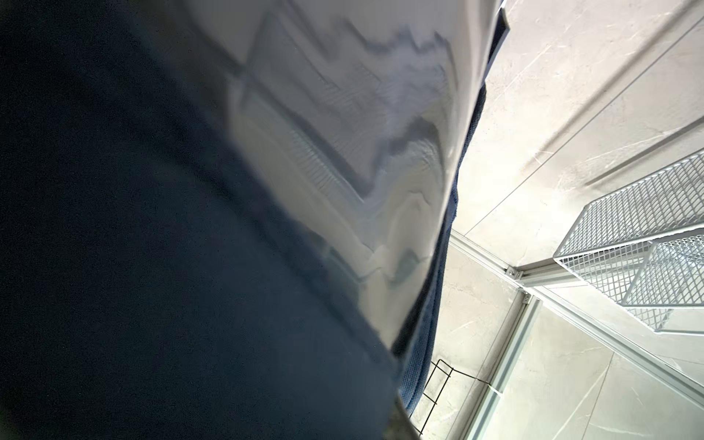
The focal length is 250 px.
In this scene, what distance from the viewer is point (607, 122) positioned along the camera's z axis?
0.281 metres

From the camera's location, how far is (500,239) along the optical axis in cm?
65.6

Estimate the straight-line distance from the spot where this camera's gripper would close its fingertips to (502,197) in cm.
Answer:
52.1

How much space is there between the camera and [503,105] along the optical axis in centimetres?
34.8

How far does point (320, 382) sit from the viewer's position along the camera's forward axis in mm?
82

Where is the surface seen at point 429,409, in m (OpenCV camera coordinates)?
(0.213, 0.512, 0.679)

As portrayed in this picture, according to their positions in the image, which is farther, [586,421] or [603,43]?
[586,421]

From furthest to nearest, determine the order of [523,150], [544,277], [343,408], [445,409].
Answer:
[445,409] → [544,277] → [523,150] → [343,408]

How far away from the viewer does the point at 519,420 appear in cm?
63.2

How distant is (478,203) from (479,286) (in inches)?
12.04

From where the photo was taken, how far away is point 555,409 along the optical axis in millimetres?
630

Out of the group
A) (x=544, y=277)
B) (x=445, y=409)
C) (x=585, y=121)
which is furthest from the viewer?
(x=445, y=409)

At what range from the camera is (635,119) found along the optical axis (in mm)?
262

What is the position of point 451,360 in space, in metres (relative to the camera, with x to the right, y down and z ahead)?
(0.288, 0.403, 0.708)

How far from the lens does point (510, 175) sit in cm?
44.4

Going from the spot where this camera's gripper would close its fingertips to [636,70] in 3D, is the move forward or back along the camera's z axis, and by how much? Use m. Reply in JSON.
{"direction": "forward", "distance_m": 0.138}

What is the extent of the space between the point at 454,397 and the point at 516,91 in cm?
72.8

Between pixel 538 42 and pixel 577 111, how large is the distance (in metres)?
0.092

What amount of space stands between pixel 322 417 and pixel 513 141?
438 mm

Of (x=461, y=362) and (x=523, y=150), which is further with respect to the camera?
(x=461, y=362)

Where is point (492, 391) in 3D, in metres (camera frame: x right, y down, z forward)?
(0.372, 0.447, 0.650)

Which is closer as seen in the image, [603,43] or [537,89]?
[603,43]

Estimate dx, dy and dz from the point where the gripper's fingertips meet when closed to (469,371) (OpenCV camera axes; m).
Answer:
(0.332, 0.374, 0.601)

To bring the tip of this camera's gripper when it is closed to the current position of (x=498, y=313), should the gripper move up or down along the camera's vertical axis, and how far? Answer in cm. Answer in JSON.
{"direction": "down", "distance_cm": 23.4}

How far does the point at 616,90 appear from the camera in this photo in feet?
0.832

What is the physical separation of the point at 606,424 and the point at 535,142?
73.4cm

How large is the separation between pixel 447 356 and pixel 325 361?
76.9 centimetres
